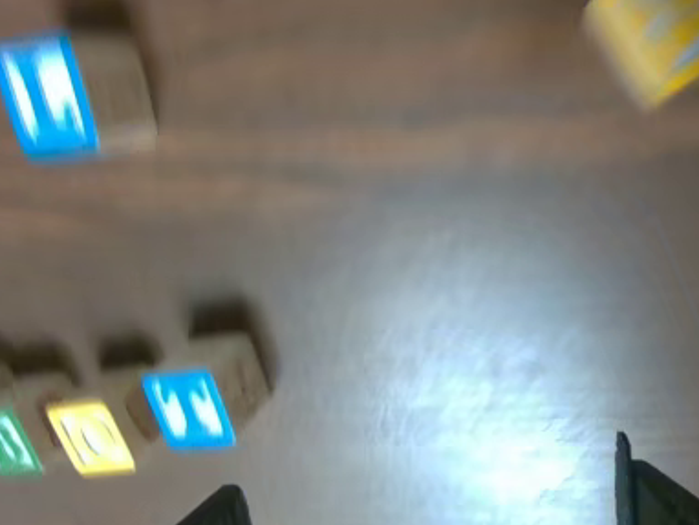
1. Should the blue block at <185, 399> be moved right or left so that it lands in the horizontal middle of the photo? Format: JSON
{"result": "right"}
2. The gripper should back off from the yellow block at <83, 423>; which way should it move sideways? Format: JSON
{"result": "right"}
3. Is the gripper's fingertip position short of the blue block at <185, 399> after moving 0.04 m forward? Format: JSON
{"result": true}
